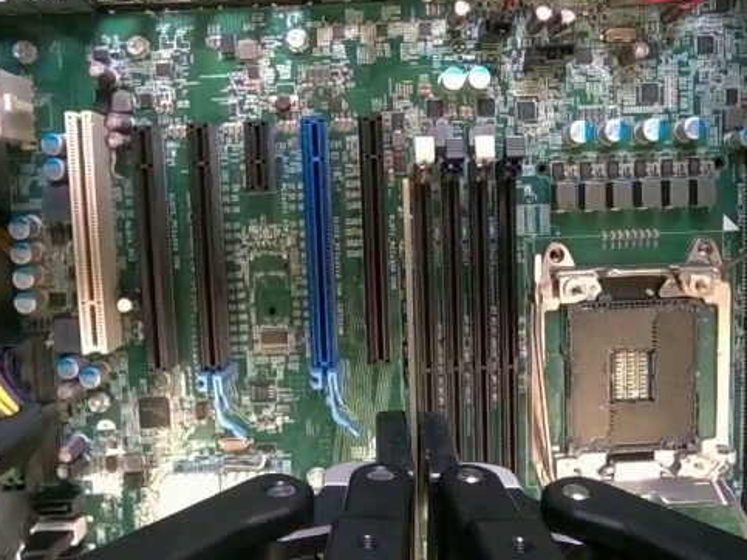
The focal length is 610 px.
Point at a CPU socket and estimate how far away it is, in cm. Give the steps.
Position in the image: (634, 375)
Endpoints: (629, 266), (633, 480)
Size in pixels = sqrt((633 - 629)**2 + (480 - 266)**2) = 214 px
True size ~ 8.1 cm
Depth = focal length * true size / size in pixels = 610 * 8.1 / 214 = 23.1 cm
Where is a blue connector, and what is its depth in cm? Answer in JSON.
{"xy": [319, 252], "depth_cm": 21.7}
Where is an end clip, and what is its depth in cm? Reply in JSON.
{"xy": [426, 153], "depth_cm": 20.7}
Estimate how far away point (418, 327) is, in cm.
22.6
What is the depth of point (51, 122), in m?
0.221
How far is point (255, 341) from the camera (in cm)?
22.8
